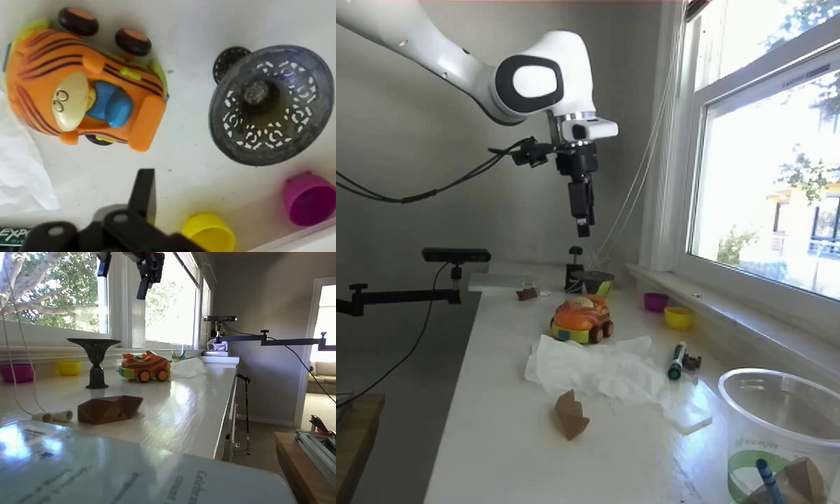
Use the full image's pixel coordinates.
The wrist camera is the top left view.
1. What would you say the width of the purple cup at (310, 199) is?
The purple cup at (310, 199): about 5.9 cm.
